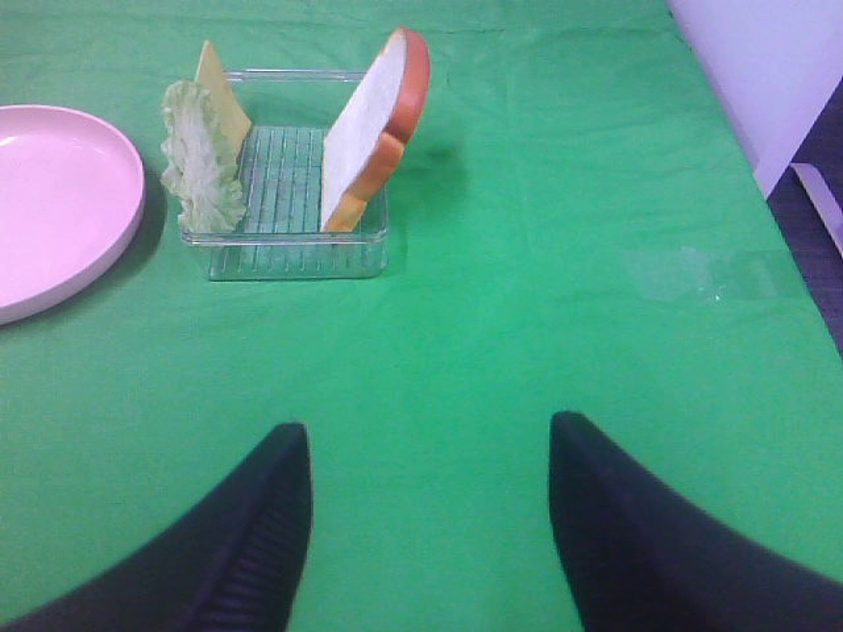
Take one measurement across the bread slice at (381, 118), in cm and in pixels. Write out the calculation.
Physical size: about 13.9 cm
Edges: (320, 215), (426, 48)
Size in the image = sqrt((426 - 320)^2 + (215 - 48)^2) = 198 px
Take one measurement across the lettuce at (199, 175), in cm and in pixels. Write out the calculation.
Physical size: about 9.7 cm
Edges: (183, 80), (210, 232)
Size in the image = sqrt((210 - 183)^2 + (232 - 80)^2) = 154 px
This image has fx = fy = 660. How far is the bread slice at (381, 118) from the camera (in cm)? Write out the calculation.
Distance from the camera = focal length * physical size / size in the image = 660 * 13.9 / 198 = 46.3 cm
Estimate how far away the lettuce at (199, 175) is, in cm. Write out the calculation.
Distance from the camera = focal length * physical size / size in the image = 660 * 9.7 / 154 = 41.6 cm
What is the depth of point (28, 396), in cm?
38.8
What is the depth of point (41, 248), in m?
0.45
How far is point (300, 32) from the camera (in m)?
0.67
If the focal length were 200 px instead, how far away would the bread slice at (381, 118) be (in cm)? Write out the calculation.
Distance from the camera = focal length * physical size / size in the image = 200 * 13.9 / 198 = 14.0 cm
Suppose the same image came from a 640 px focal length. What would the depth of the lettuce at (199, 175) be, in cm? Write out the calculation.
Distance from the camera = focal length * physical size / size in the image = 640 * 9.7 / 154 = 40.3 cm
